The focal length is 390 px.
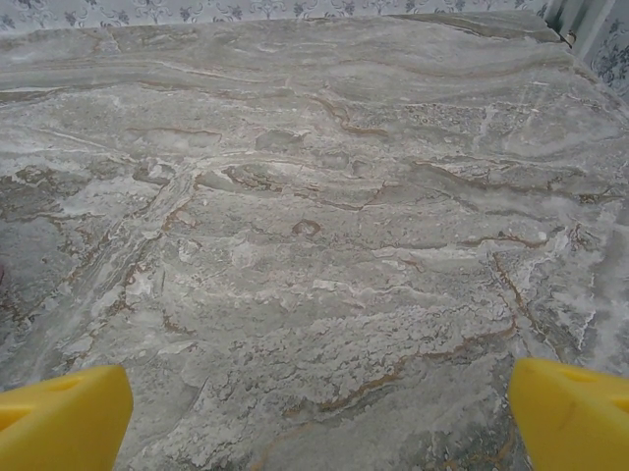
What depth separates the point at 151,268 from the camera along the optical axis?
19.2cm

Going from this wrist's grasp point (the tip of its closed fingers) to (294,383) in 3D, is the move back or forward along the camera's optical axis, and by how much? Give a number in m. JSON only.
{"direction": "forward", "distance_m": 0.063}

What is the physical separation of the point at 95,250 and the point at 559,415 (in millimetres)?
207

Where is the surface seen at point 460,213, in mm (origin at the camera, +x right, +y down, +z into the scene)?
(80, -12, 212)

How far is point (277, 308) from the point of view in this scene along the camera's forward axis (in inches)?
6.99

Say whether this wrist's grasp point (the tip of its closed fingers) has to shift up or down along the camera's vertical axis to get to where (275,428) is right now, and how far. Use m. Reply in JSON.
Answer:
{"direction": "down", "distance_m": 0.038}

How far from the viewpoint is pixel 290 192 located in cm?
22.3

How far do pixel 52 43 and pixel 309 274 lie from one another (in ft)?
1.127

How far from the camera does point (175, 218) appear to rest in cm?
21.3

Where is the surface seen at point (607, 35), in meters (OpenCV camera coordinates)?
(0.289, -0.198, 0.376)

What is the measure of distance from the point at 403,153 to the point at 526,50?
0.183 m

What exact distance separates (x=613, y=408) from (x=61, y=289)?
0.212 metres

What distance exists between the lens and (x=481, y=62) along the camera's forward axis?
0.315 metres

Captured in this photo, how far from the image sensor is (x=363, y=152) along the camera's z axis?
24.5 centimetres

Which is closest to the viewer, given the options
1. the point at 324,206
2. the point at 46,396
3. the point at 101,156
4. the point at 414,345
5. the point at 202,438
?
the point at 46,396

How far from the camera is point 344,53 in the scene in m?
0.326

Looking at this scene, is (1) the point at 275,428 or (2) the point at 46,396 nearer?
(2) the point at 46,396

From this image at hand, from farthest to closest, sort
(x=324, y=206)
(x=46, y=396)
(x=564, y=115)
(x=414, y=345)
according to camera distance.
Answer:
1. (x=564, y=115)
2. (x=324, y=206)
3. (x=414, y=345)
4. (x=46, y=396)

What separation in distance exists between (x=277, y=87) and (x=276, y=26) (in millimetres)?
108

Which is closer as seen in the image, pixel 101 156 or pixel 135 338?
pixel 135 338

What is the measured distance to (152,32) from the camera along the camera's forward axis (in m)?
0.357

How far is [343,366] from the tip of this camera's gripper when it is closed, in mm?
70

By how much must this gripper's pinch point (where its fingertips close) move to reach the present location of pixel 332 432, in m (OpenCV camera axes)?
(0.005, 0.039, 0.051)

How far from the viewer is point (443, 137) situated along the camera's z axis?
253 mm

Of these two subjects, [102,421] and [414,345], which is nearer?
[102,421]

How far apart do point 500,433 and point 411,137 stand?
17.8 centimetres

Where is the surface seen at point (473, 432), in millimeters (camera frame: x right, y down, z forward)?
(59, 74, 144)
